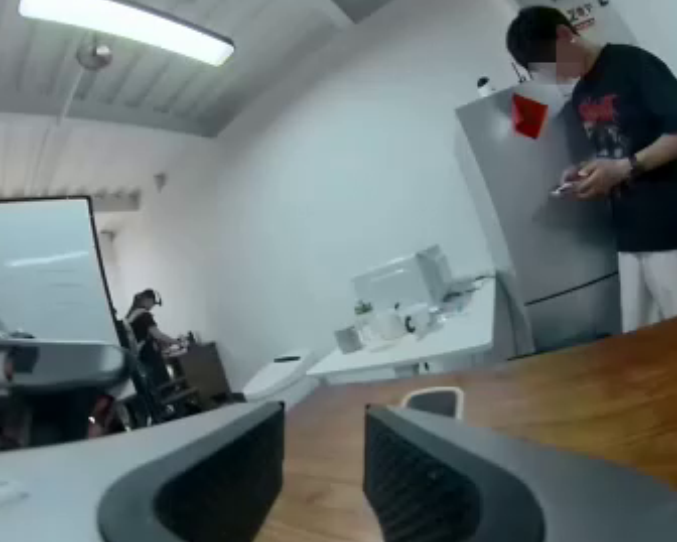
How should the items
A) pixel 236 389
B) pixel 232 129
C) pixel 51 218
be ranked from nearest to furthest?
pixel 51 218 < pixel 232 129 < pixel 236 389

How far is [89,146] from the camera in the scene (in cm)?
235.1

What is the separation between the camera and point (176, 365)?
3.02m

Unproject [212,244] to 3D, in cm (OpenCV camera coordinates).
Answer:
(-135.6, -27.9, 310.4)

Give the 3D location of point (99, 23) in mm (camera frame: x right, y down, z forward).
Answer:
(-1136, -1197, 952)

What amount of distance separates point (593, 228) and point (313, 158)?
74.04 inches

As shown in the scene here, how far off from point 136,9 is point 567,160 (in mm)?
2028

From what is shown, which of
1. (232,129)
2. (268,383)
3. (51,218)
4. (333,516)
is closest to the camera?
(333,516)

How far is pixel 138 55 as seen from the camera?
1.64 metres

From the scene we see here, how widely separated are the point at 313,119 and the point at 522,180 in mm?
1678

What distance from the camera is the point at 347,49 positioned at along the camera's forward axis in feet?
6.43

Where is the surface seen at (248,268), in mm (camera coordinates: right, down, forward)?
(-862, -17, 2845)

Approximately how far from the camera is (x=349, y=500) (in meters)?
0.38

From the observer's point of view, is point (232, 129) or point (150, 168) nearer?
point (232, 129)

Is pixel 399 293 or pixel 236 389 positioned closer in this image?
pixel 399 293

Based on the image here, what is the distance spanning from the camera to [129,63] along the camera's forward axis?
66.03 inches

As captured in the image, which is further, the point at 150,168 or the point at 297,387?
the point at 150,168

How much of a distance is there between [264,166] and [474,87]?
1.77 meters

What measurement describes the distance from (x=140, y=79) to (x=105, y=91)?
11.86 inches

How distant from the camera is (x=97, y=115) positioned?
1850 millimetres

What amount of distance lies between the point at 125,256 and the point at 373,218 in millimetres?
4625

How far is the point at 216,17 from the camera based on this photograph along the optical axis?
63.29 inches

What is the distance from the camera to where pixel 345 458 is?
49.5 cm
